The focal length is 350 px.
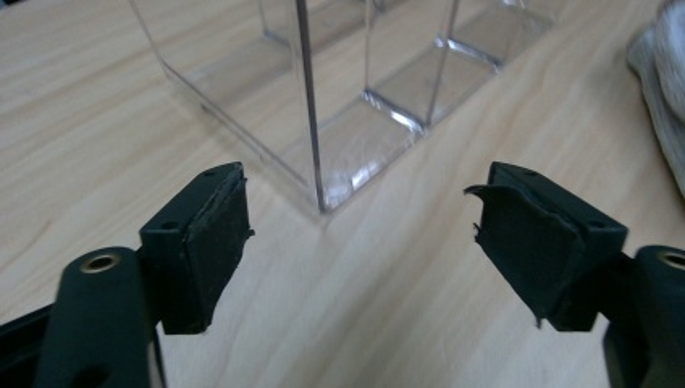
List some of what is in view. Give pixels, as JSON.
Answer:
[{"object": "clear box", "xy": [340, 97]}]

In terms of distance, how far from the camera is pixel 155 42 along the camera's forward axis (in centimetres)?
25.6

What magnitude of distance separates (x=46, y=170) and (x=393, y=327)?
0.20 m

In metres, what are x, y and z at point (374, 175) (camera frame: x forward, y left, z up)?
(0.181, -0.016, 0.010)

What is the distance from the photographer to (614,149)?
0.618ft

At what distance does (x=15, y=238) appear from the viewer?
0.16 meters

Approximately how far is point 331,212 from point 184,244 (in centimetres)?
10.3

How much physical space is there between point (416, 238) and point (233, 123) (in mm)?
124

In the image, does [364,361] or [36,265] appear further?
[36,265]

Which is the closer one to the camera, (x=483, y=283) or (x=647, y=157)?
(x=483, y=283)

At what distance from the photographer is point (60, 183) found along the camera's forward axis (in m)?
0.18

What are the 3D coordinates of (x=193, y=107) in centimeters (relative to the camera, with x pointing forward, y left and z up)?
(21.4, 9.2, 5.3)

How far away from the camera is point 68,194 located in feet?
0.58

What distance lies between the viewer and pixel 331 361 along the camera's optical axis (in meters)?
0.13

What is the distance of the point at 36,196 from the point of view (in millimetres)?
178

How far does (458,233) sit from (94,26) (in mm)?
307

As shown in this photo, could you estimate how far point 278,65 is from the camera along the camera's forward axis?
237mm
